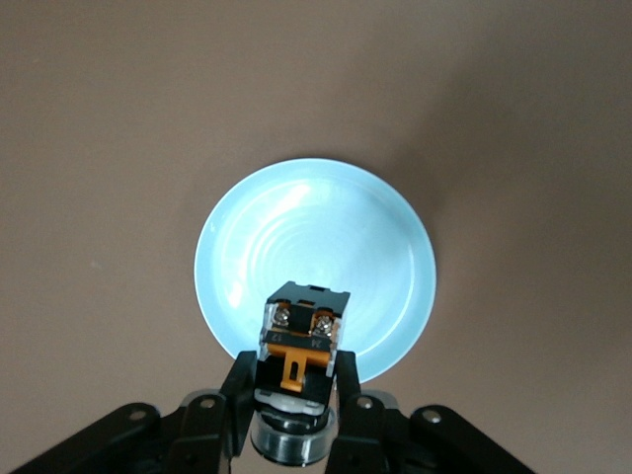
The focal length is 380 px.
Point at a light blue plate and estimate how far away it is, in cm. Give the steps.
Location: (308, 221)
Edges: (199, 242), (434, 287)
Size in pixels = √((434 − 199)² + (287 − 242)²) = 239 px
Real size ≈ 18.2 cm
Distance from the camera = focal length × real size ÷ size in pixels = 380 × 18.2 ÷ 239 = 28.9 cm
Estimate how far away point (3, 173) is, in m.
0.315
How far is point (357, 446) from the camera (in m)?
0.090
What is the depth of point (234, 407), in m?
0.123
